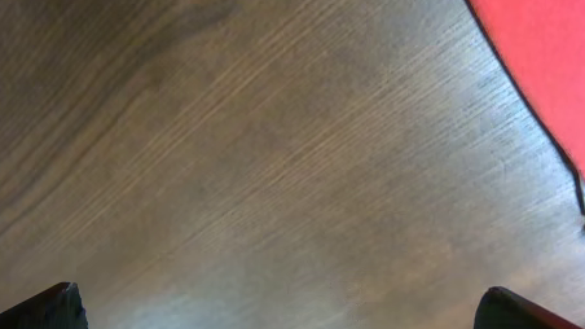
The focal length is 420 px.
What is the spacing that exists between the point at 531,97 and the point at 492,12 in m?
0.05

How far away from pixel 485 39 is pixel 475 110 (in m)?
0.03

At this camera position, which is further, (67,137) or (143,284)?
(143,284)

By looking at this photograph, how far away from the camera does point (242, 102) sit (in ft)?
0.65

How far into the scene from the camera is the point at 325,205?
0.757 ft

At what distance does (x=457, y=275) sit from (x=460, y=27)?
151 millimetres

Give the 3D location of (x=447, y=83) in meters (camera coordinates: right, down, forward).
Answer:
(0.071, -0.037, 0.194)

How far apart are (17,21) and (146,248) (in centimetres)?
13.6

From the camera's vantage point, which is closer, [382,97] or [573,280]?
[382,97]

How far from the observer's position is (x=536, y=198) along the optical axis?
0.752 feet

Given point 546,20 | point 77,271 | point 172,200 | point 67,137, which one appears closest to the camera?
point 546,20

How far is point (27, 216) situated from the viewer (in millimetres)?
235

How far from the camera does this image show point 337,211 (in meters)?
0.23

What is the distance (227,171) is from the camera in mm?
219

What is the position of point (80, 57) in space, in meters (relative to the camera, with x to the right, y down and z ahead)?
(-0.096, -0.049, 0.186)

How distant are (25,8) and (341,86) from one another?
14.3cm

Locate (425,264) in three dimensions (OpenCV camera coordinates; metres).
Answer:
(0.079, 0.060, 0.254)

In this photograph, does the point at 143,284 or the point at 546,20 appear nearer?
the point at 546,20

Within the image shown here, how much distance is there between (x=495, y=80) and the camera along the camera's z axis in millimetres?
194

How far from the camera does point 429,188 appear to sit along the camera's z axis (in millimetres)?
225

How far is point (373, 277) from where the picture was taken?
0.853ft

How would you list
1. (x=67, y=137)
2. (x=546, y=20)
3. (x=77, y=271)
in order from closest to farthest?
1. (x=546, y=20)
2. (x=67, y=137)
3. (x=77, y=271)

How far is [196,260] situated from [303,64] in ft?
0.45
